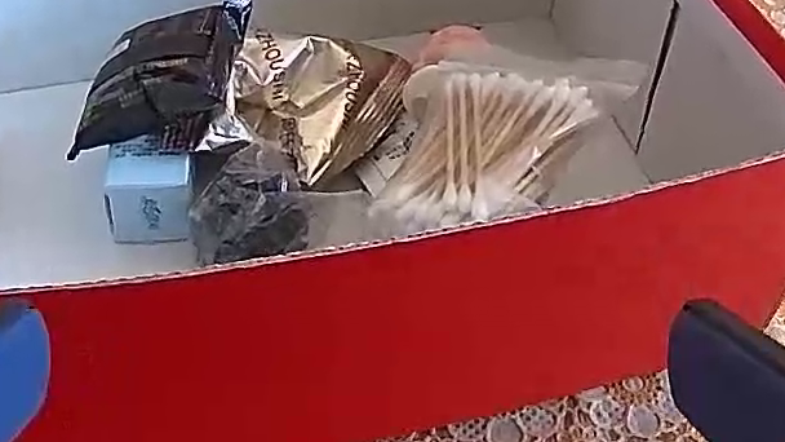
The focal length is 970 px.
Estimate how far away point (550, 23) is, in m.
0.47
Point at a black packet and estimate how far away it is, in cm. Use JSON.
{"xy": [164, 76], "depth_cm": 33.2}
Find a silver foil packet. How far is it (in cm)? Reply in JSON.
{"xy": [313, 96], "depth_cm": 37.6}
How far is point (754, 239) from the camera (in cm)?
27.2
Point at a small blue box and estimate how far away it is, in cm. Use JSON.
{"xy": [147, 194], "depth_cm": 34.0}
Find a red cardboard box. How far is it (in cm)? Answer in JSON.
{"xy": [371, 368], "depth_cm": 26.1}
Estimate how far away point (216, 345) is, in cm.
23.7
